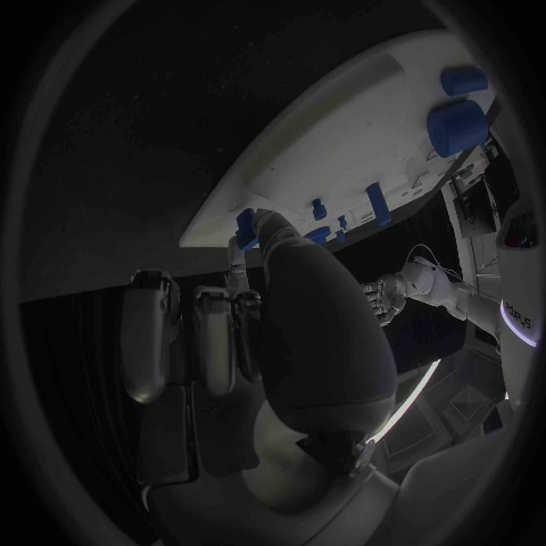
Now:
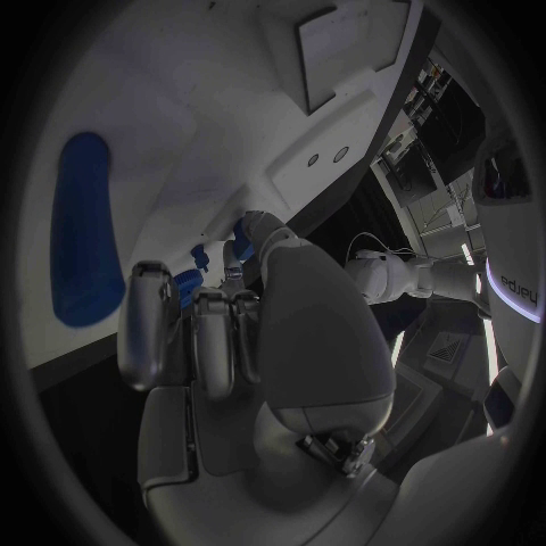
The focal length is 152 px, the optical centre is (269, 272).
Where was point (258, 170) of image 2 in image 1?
[384, 192]
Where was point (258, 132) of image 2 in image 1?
[392, 182]
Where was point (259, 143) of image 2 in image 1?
[390, 185]
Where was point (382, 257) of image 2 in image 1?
[433, 268]
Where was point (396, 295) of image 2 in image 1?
[436, 302]
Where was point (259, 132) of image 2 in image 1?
[392, 182]
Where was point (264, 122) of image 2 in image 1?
[395, 180]
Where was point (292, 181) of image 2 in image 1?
[392, 200]
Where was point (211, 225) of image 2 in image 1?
[356, 208]
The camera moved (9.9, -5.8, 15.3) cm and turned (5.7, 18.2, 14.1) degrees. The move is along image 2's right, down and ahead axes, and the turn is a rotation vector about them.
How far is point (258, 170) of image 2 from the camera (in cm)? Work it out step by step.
In image 1: (384, 192)
Lens distortion: too large to triangulate
Depth ≈ 10.6 cm
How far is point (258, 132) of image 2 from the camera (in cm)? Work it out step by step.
In image 1: (392, 182)
Lens distortion: too large to triangulate
Depth ≈ 7.6 cm
